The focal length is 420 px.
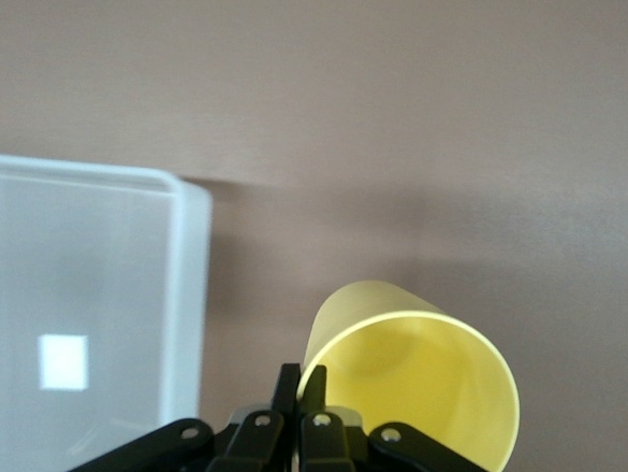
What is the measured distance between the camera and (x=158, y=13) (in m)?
0.31

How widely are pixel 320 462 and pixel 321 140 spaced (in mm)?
261

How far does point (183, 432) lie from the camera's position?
0.11 m

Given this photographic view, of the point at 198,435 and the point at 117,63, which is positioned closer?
the point at 198,435

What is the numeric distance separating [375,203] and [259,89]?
0.12m

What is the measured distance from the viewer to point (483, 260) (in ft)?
1.08

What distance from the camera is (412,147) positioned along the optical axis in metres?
0.32

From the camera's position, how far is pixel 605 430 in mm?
344

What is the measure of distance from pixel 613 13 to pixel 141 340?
17.56 inches

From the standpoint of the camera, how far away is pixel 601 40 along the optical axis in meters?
0.31

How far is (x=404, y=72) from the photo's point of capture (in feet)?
1.03

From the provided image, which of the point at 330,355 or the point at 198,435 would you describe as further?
the point at 330,355

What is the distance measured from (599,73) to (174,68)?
324 millimetres

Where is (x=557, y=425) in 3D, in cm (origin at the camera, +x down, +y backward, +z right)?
(16.3, -34.4, 21.0)

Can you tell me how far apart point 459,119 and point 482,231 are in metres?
0.09

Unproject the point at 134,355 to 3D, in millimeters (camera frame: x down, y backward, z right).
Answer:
(97, -340, -146)

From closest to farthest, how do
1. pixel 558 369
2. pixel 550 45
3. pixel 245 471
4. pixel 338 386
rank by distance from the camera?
pixel 245 471, pixel 338 386, pixel 550 45, pixel 558 369

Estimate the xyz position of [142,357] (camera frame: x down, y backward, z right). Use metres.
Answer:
(0.099, -0.340, -0.140)

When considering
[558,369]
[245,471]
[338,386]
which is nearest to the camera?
[245,471]

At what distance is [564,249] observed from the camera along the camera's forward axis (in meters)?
0.33

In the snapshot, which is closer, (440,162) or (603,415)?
(440,162)

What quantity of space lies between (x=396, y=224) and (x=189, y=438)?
248 millimetres

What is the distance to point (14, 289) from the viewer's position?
0.34m
